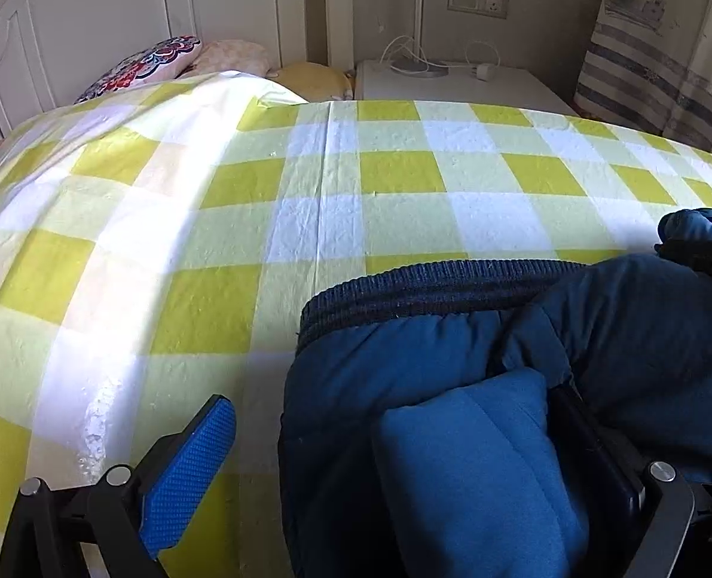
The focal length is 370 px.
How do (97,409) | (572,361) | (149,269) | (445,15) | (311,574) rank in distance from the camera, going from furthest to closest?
1. (445,15)
2. (149,269)
3. (97,409)
4. (572,361)
5. (311,574)

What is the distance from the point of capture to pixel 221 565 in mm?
114

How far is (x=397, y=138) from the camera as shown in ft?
0.977

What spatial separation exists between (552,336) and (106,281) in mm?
224

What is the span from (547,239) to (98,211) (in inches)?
11.79

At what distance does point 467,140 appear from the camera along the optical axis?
0.296 m

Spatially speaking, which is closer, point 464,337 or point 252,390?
point 464,337

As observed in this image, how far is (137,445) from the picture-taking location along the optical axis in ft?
0.476

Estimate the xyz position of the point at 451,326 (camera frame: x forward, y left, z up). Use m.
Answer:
(0.112, -0.030, -0.012)

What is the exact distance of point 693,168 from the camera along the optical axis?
0.968 feet

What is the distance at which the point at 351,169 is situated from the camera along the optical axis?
0.268 m

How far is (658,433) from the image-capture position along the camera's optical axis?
0.079 metres

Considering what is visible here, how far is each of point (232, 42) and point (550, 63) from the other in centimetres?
97.2

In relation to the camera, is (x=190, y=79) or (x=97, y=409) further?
(x=190, y=79)

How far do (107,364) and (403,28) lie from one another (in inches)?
43.41

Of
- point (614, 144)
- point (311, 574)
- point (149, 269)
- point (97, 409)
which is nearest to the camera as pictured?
point (311, 574)

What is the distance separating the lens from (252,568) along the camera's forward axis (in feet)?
0.371

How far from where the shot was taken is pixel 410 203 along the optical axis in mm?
240

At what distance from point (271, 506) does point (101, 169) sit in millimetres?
256

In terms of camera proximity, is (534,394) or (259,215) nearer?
(534,394)

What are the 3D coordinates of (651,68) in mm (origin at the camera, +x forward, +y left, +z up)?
(545, -687, 541)

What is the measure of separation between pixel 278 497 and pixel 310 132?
28.7 centimetres

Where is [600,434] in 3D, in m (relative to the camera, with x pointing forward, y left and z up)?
(0.073, -0.061, -0.037)
